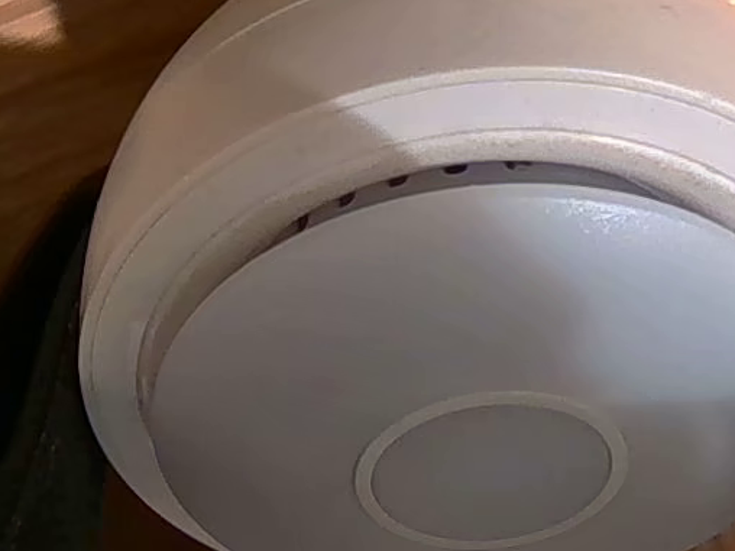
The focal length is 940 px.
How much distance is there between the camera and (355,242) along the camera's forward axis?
83 millimetres

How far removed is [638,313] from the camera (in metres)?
0.088

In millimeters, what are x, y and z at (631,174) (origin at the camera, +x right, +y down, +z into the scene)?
(24, -9, 84)

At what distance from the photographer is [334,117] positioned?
0.266ft

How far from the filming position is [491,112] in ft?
0.263

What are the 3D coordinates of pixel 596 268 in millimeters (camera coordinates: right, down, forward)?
(21, -1, 85)

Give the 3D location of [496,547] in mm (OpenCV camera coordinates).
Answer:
(15, 32, 113)

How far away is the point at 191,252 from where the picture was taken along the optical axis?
88 millimetres

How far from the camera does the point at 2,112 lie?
0.453 ft

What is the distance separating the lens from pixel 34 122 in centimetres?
14.0

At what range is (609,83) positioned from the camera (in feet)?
0.261

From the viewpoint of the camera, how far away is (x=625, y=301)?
88 mm
